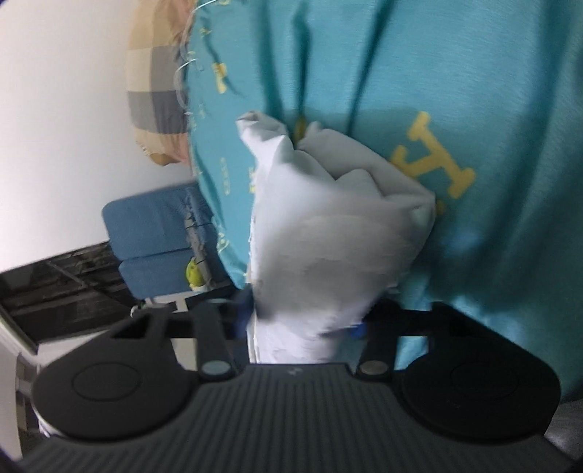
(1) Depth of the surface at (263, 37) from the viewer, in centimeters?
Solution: In this image, the depth of the surface at (263, 37) is roughly 23.9 centimeters.
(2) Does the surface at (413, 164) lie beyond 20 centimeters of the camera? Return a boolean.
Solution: False
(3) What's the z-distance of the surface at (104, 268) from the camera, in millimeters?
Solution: The estimated depth of the surface at (104, 268) from the camera is 1501 millimeters.
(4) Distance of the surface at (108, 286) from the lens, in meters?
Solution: Seen from the camera, the surface at (108, 286) lies at a depth of 1.584 meters.
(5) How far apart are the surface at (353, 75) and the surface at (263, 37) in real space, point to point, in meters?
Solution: The surface at (263, 37) lies at a distance from the surface at (353, 75) of about 0.153 meters.
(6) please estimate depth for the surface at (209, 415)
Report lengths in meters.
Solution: The surface at (209, 415) lies at roughly 0.041 meters from the camera.
